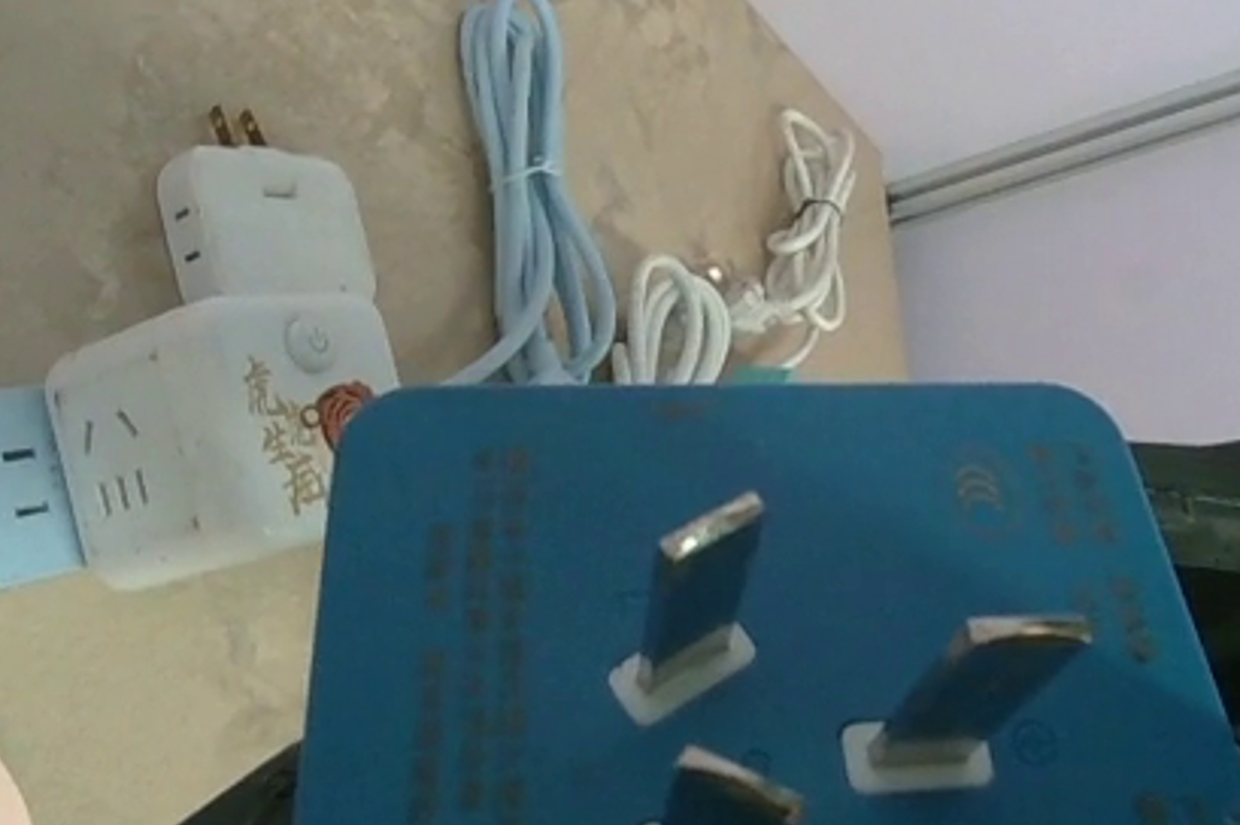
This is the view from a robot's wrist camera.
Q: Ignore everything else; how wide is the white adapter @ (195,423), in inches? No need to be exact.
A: 3 in
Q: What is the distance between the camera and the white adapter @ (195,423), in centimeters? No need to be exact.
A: 25 cm
